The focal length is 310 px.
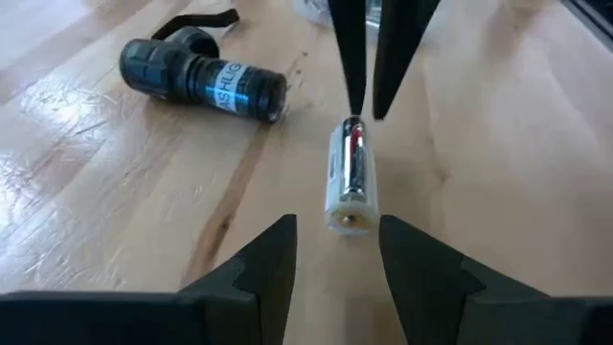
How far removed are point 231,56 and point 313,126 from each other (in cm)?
10.5

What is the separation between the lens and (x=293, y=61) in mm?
229

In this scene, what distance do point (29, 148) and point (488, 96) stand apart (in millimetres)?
271

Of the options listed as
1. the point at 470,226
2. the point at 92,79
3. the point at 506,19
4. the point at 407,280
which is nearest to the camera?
the point at 407,280

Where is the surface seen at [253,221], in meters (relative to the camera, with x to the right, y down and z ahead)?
(-0.024, 0.020, 0.134)

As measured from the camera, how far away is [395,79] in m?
0.12

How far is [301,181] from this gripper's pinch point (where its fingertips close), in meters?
0.04

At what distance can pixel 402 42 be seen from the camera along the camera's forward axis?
0.11 metres

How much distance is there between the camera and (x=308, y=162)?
0.519 ft

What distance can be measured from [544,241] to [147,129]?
8.00 inches

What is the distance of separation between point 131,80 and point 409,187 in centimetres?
16.6

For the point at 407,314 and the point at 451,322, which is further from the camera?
the point at 407,314

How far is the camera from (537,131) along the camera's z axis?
172 millimetres

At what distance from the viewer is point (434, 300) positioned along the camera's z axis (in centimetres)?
6.9

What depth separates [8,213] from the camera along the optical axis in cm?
13.8

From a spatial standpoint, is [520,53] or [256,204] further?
[520,53]

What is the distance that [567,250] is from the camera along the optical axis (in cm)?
12.2

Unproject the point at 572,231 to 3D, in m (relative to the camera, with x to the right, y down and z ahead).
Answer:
(0.110, 0.024, 0.128)

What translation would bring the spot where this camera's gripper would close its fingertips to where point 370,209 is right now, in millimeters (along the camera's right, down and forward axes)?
(13, -6, 9)

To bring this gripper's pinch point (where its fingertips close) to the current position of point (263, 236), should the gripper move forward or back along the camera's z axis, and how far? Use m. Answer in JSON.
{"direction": "back", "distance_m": 0.023}

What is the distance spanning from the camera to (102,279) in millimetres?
117

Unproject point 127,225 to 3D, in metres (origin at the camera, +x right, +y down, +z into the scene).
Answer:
(-0.078, 0.022, 0.133)

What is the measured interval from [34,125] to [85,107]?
0.091 ft

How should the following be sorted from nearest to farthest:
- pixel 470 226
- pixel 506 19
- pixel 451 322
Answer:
1. pixel 451 322
2. pixel 470 226
3. pixel 506 19

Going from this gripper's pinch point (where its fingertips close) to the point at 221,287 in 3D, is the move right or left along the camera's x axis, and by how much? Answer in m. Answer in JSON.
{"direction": "left", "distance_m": 0.027}

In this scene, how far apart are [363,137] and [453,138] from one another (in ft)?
0.21

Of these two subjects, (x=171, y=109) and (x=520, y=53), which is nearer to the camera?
(x=171, y=109)
